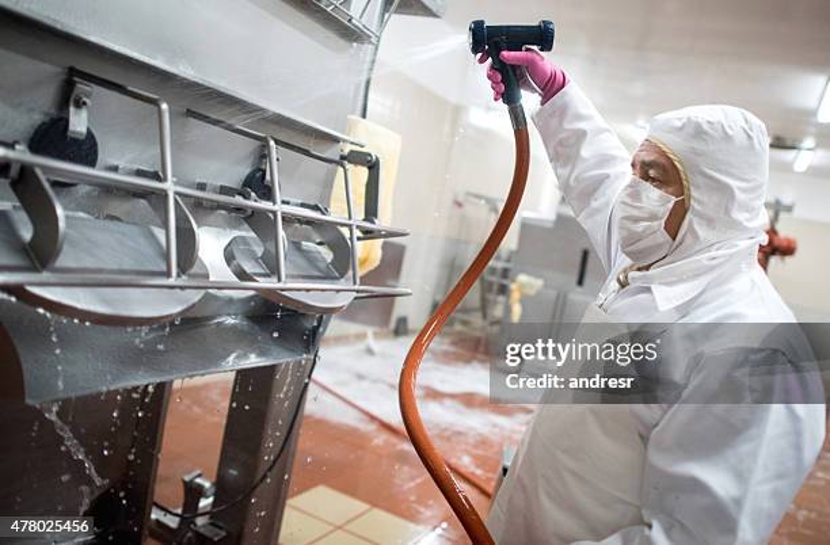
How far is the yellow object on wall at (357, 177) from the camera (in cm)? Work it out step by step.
Endpoints: (389, 128), (360, 275)
True size ≈ 31.3 cm
Size in pixels = sqrt((389 - 360)^2 + (275 - 128)^2) = 150 px
Focal length ≈ 590 px
Depth = focal length * true size / size in pixels = 590 * 31.3 / 150 = 123.1 cm
